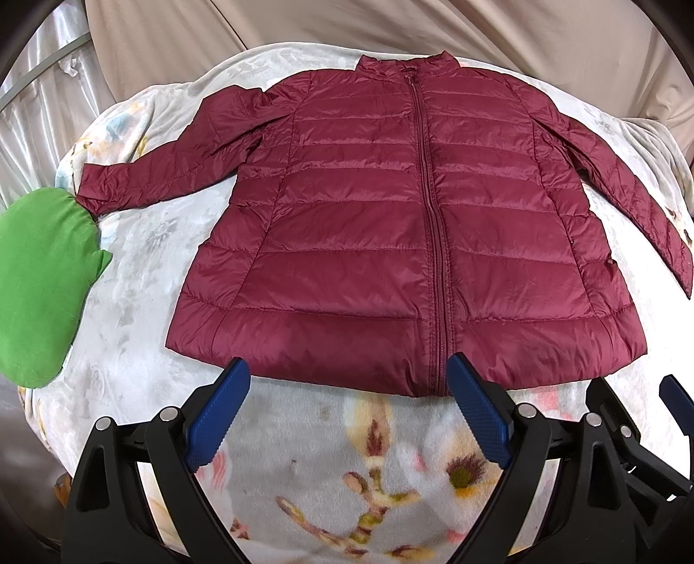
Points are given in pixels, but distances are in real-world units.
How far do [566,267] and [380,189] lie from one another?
224 millimetres

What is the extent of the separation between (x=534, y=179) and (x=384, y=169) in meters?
0.21

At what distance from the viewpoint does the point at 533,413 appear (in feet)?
0.20

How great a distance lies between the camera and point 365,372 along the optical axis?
7.67 inches

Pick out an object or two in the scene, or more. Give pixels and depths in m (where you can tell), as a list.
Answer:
- pale floral blanket (329,468): 0.189 m
- maroon quilted puffer jacket (369,226): 0.255 m
- green cushion (39,286)

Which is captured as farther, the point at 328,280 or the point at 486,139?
the point at 486,139

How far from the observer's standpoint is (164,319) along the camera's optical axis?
264 millimetres

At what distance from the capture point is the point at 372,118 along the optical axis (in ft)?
1.14

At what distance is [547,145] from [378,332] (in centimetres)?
38.9

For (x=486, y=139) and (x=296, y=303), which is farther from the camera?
(x=486, y=139)

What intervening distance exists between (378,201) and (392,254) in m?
0.07

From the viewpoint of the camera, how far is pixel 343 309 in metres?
0.22

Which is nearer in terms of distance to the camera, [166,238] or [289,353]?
[289,353]

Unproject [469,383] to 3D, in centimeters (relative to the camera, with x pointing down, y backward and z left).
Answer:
(3.6, -8.8, -4.6)

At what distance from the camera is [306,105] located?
375 millimetres

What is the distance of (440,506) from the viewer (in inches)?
6.26

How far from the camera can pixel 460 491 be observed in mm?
163

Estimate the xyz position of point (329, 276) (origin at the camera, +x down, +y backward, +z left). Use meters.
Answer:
(-0.010, -0.234, 0.014)
